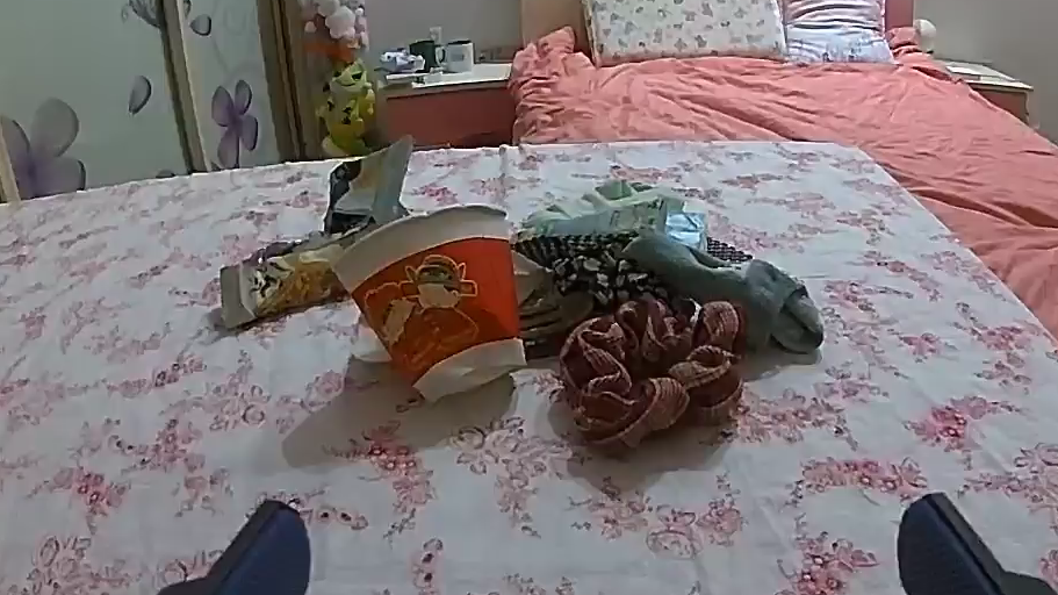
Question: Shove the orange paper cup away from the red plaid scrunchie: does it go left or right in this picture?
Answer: Left.

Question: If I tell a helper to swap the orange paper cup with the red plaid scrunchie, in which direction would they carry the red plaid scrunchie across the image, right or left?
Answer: Left.

